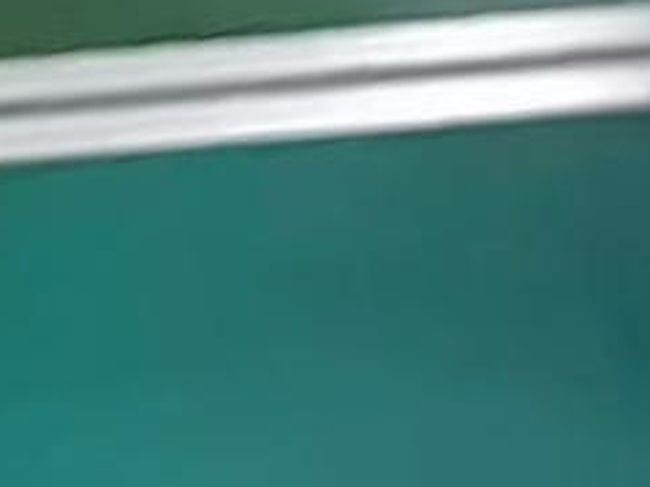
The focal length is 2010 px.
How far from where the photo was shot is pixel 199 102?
642 millimetres

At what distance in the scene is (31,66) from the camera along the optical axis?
652 millimetres

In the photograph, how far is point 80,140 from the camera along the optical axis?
644 mm

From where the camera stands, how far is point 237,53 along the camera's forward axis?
648mm

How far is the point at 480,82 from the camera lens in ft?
2.05

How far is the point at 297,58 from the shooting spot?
64.2cm

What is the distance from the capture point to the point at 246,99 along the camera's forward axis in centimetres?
64.0

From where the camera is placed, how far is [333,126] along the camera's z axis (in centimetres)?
63.0
